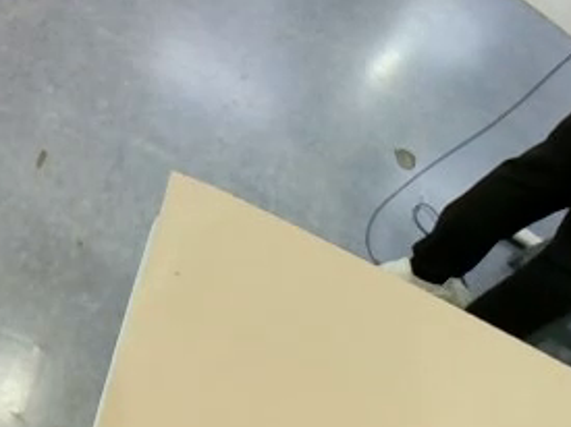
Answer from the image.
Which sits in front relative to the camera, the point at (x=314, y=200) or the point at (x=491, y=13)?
Looks like the point at (x=314, y=200).
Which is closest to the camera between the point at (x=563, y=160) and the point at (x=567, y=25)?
The point at (x=563, y=160), it seems.
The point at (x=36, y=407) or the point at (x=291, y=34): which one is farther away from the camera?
The point at (x=291, y=34) is further.
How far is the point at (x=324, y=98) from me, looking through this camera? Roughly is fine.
Around 7 feet.
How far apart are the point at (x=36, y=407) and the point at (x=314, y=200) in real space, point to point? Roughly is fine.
Roughly 3 feet in a straight line.
